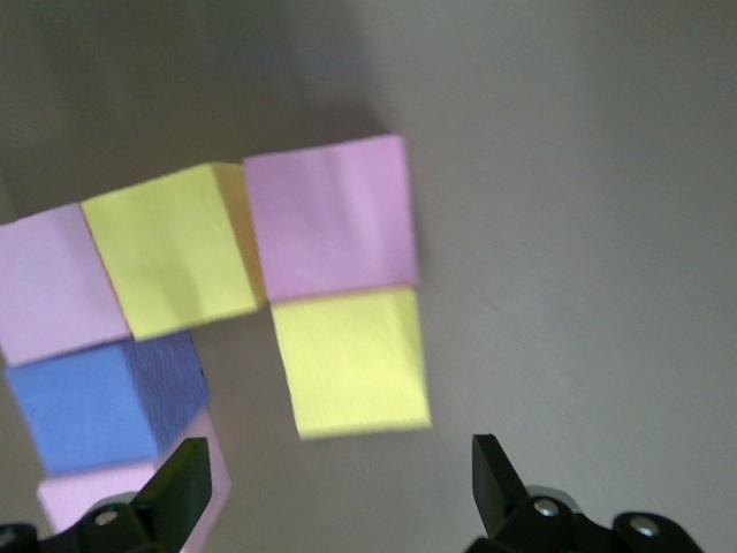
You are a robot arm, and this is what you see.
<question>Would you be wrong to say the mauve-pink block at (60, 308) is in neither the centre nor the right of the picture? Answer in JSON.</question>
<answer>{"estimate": "no"}</answer>
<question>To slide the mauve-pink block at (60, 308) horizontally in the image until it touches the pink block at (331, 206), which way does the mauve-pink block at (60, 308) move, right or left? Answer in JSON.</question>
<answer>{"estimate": "right"}</answer>
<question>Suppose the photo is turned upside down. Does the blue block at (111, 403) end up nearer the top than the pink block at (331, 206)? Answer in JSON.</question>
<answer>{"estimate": "yes"}</answer>
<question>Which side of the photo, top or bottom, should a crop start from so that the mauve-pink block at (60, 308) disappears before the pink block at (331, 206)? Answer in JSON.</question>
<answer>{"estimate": "bottom"}</answer>
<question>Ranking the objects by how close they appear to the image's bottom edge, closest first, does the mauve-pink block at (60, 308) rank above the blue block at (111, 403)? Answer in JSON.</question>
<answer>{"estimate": "no"}</answer>
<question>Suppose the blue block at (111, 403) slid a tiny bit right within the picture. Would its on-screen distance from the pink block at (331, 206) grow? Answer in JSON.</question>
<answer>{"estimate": "no"}</answer>
